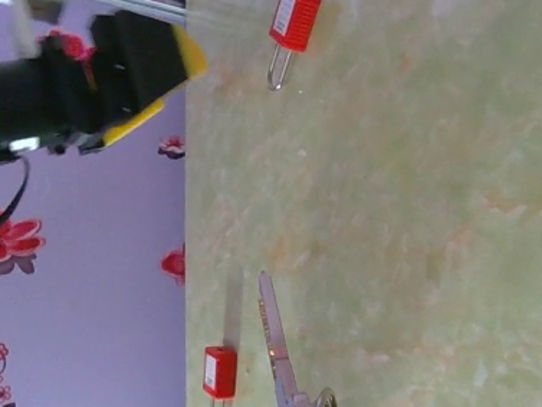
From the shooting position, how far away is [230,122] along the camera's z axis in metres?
0.619

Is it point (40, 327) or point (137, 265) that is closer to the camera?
point (40, 327)

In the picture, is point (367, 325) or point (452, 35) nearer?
point (452, 35)

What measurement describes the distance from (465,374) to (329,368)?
0.434 feet

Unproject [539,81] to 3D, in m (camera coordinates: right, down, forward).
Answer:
(0.128, -0.058, 0.262)

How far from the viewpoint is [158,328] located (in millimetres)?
781

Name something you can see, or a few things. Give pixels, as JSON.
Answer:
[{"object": "key", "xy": [273, 341]}]

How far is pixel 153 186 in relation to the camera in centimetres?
82.8

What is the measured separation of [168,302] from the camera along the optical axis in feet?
2.616

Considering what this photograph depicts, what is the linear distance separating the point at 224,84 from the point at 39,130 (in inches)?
12.81

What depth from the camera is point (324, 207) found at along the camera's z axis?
42.9 centimetres

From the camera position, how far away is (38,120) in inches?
13.32

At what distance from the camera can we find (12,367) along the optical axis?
693mm

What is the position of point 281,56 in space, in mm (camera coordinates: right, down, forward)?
(10, -134, 520)

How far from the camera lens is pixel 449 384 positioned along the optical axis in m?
0.295

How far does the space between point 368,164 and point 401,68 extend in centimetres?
6.6

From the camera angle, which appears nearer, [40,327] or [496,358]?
[496,358]

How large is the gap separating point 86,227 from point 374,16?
0.525 metres
